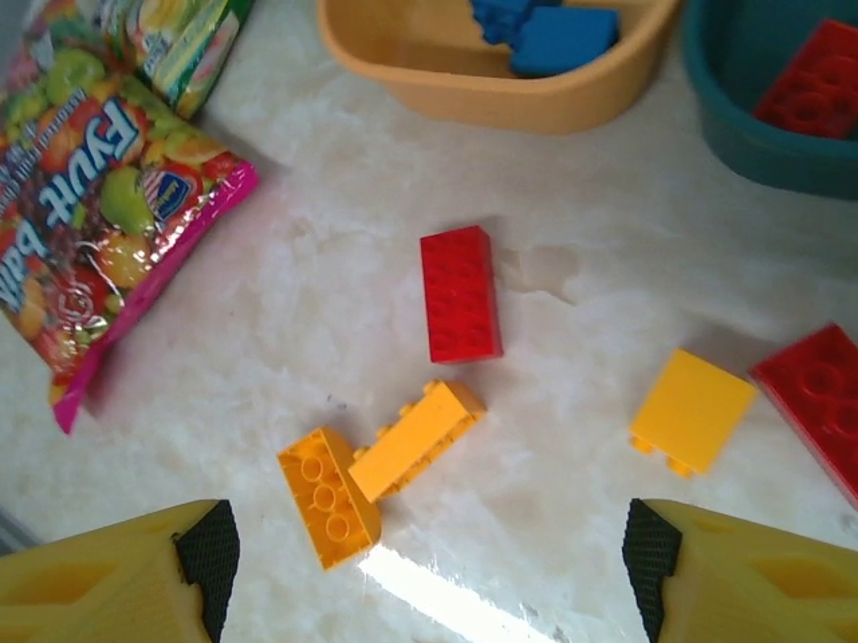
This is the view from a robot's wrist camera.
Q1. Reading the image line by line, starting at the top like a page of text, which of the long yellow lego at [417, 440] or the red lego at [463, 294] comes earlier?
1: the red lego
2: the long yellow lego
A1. 1

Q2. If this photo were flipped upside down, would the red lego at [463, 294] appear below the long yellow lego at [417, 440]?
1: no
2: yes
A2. 2

